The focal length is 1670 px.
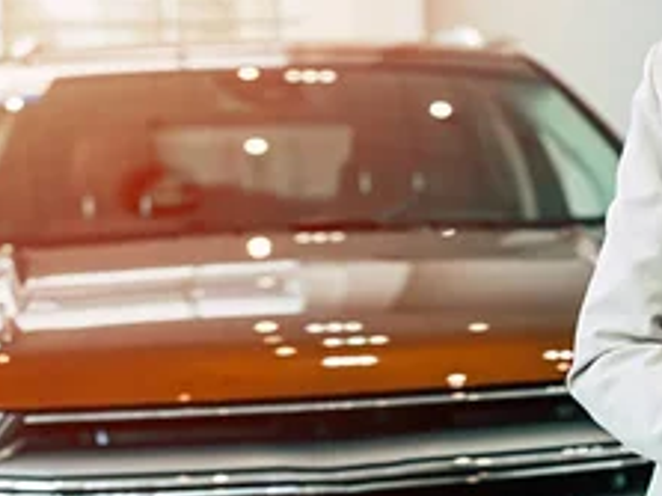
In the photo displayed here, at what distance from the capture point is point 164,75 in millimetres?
2964

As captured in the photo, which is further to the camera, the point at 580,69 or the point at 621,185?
the point at 580,69

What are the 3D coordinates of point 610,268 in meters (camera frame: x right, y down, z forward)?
(0.19, 0.01, 1.16)

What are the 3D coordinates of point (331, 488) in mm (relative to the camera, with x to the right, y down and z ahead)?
(1, 251, 1774)

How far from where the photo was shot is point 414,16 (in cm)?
798

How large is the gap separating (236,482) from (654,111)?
77cm

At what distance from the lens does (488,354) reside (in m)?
1.83

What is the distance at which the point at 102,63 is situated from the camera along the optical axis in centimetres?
306

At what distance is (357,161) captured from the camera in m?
2.85

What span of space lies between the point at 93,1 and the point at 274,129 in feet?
28.3

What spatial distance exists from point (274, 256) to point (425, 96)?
0.78m

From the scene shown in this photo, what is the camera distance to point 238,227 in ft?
8.46

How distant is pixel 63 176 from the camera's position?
280 cm

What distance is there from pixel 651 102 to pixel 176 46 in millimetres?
2067

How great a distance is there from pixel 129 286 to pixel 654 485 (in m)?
1.09

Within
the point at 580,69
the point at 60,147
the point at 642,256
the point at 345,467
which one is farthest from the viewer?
the point at 580,69

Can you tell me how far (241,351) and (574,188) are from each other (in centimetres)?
132

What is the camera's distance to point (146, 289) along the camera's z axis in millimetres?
2116

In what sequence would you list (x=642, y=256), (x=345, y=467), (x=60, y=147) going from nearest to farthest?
(x=642, y=256) < (x=345, y=467) < (x=60, y=147)

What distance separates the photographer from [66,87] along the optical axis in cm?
298

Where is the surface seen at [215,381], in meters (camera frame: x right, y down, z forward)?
(-0.12, 0.14, 1.78)

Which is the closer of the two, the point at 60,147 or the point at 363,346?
the point at 363,346

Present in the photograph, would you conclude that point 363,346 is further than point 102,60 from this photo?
No
